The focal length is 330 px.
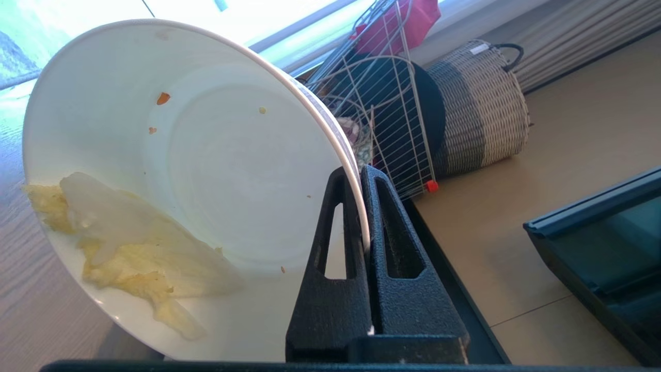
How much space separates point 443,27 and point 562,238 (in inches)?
25.78

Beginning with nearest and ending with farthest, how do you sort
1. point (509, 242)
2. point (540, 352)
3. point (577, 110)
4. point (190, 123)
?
point (190, 123), point (540, 352), point (509, 242), point (577, 110)

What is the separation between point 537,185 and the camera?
97.6 cm

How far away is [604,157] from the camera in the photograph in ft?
3.06

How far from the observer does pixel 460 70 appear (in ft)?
3.36

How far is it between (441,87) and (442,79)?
0.094 feet

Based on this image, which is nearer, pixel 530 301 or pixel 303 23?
pixel 530 301

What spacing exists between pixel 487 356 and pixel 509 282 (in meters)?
0.19

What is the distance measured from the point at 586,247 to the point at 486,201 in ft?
1.11

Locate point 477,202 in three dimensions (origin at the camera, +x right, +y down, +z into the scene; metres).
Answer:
(0.450, 0.047, 1.032)

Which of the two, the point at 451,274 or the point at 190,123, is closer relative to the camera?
the point at 190,123

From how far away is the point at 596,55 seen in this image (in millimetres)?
1178

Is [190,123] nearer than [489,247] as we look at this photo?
Yes

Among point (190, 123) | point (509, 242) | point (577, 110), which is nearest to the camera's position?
point (190, 123)

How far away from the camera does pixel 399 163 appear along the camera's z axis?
3.430 ft

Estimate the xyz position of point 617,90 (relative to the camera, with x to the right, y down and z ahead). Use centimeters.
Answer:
(93.3, -31.8, 108.0)

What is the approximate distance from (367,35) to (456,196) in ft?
1.87

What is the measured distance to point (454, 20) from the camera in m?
0.97

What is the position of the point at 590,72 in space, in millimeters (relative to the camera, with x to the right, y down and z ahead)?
(938, -421, 1199)

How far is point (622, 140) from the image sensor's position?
37.21 inches

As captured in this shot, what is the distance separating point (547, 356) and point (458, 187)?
560mm

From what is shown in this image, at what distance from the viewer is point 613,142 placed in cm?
95.5

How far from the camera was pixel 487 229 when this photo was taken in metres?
0.95
